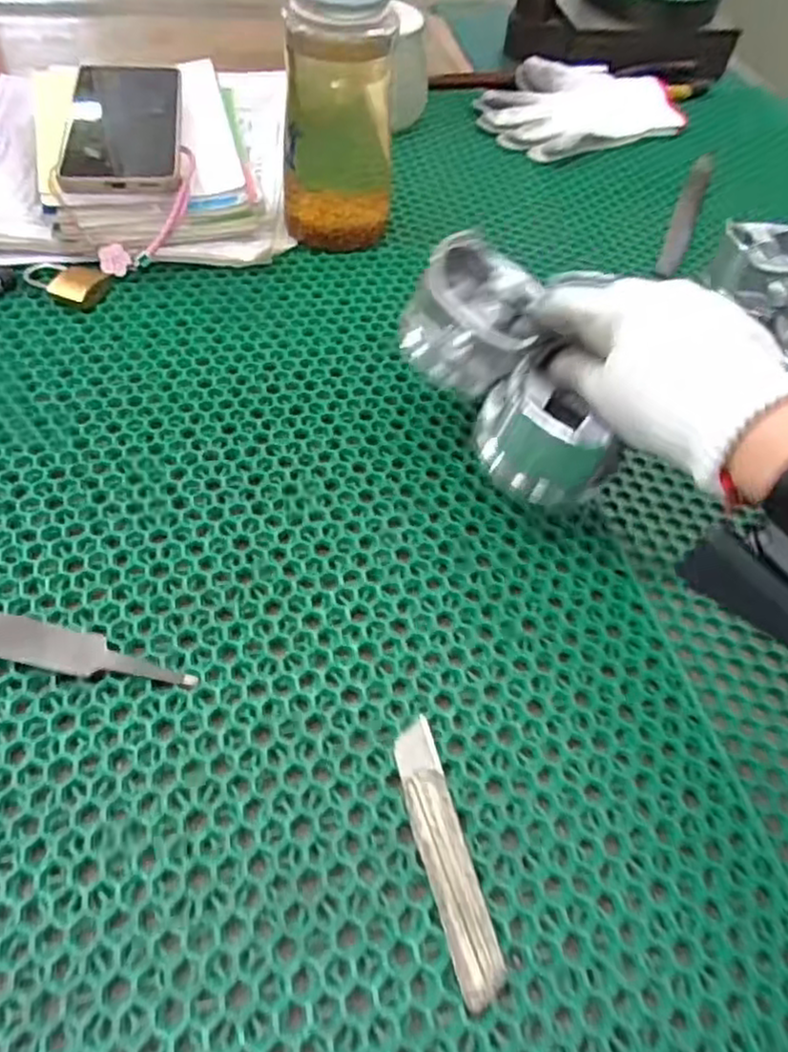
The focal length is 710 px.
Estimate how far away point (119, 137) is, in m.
0.509
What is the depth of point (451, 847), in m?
0.281
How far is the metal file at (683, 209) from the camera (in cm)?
61.9
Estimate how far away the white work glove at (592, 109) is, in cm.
69.6
